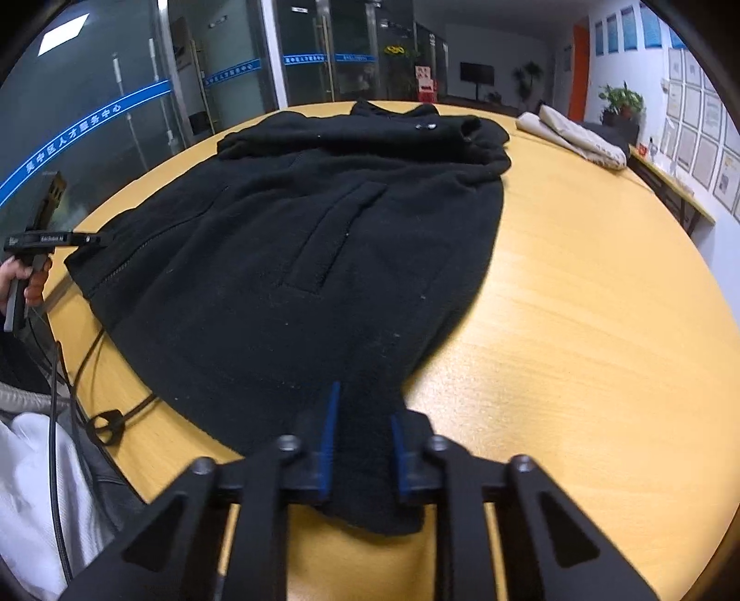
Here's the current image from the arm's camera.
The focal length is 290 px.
**Question:** What is the distance between the surface at (188, 493) and the surface at (481, 143), measured point to point? I need it in cm.
**Answer:** about 41.6 centimeters

**Question:** Depth of the surface at (575, 469) from the viewer? I need it in cm.
**Answer:** about 9.3 centimeters

**Question:** How far away does the surface at (211, 92) sit from the point where this was shot? I need it in cm.
**Answer:** about 191.0 centimeters

**Question:** Estimate depth: the surface at (558, 178). I need it in cm.
**Answer:** about 32.5 centimeters

